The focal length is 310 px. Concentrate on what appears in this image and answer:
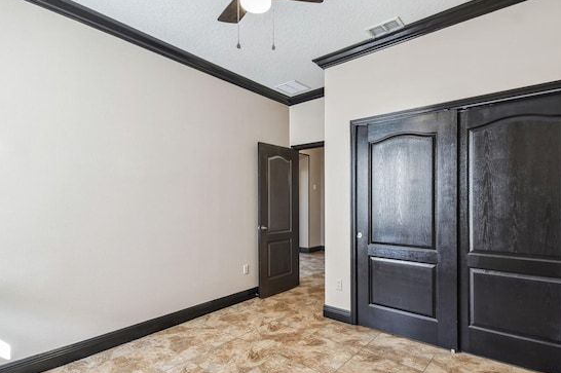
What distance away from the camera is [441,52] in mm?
2730

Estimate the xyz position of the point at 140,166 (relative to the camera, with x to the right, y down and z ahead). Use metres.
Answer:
(-1.36, -0.18, 3.08)

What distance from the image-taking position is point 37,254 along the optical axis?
2.44 metres

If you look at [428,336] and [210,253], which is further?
[210,253]

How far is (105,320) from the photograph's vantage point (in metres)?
2.76

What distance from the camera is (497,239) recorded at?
7.85ft

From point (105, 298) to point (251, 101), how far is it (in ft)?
9.31

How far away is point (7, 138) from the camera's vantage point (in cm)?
235

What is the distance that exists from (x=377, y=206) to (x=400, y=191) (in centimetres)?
27

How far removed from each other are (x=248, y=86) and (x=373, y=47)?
5.58 ft

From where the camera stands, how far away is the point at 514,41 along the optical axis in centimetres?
237

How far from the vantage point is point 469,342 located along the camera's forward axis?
2.49m

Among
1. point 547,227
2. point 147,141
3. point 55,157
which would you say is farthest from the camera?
point 147,141

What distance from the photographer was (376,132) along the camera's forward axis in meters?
3.09

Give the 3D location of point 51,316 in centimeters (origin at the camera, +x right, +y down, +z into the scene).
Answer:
(-180, 104, 248)

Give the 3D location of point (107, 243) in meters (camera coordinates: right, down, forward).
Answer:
(-1.54, 0.51, 2.81)

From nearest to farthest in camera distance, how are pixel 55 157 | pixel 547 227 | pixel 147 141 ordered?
1. pixel 547 227
2. pixel 55 157
3. pixel 147 141

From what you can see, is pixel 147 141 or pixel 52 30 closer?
pixel 52 30

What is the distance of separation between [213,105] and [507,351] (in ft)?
12.3

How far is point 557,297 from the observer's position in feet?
6.97

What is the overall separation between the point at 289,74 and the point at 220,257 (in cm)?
243

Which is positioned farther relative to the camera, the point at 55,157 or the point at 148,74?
the point at 148,74

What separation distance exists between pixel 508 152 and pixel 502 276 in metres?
0.99
